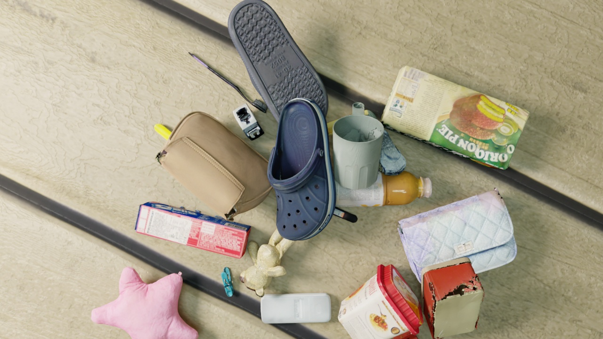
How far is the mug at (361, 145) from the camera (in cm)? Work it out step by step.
Edges: (357, 102), (357, 189)
Physical size: about 15.2 cm
Size in the image = 189 - 102 = 87 px
Focal length: about 430 px
Distance from the camera = focal length * physical size / size in the image = 430 * 15.2 / 87 = 75.1 cm
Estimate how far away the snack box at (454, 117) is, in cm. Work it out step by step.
Edges: (390, 94), (518, 142)
Physical size: about 24.9 cm
Size in the image = sqrt((518 - 390)^2 + (142 - 94)^2) = 137 px
Distance from the camera = focal length * physical size / size in the image = 430 * 24.9 / 137 = 78.2 cm
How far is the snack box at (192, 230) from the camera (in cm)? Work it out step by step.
Edges: (137, 214), (247, 242)
Physical size: about 21.4 cm
Size in the image = sqrt((247 - 137)^2 + (242 - 214)^2) = 114 px
Distance from the camera = focal length * physical size / size in the image = 430 * 21.4 / 114 = 80.7 cm
